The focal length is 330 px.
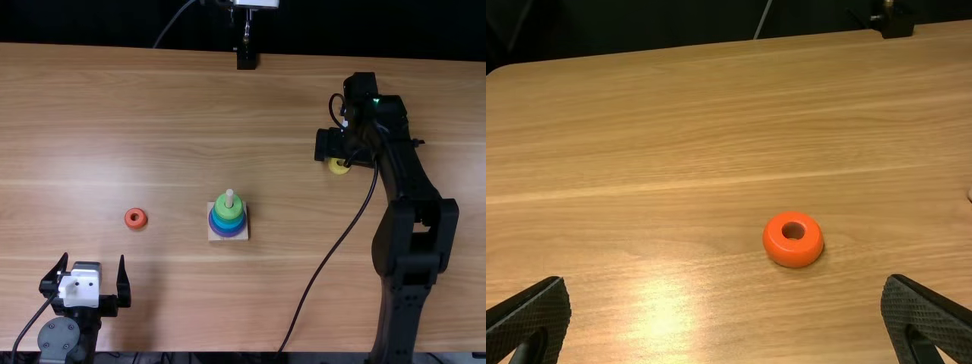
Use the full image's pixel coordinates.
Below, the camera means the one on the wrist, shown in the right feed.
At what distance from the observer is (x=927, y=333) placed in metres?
0.066

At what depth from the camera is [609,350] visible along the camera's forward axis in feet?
0.672

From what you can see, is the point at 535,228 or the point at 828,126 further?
the point at 828,126

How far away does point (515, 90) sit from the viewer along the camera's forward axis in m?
0.499

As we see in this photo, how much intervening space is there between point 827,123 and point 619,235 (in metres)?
0.247

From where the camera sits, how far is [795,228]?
24.7cm

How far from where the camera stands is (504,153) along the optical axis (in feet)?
1.232

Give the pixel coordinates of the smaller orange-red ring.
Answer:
(792, 253)

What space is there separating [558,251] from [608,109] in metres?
0.225

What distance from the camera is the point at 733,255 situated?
0.823 ft

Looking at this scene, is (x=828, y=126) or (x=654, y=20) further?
(x=654, y=20)

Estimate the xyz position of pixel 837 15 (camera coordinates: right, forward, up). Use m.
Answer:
(0.203, 0.619, 0.312)

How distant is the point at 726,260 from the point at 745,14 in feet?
1.726

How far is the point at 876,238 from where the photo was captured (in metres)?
0.253

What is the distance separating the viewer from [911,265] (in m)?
0.234

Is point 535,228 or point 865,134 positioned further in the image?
point 865,134

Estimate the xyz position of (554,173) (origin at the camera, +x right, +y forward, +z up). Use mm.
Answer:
(-183, 342, 9)

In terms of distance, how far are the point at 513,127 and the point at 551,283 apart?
42.6 cm
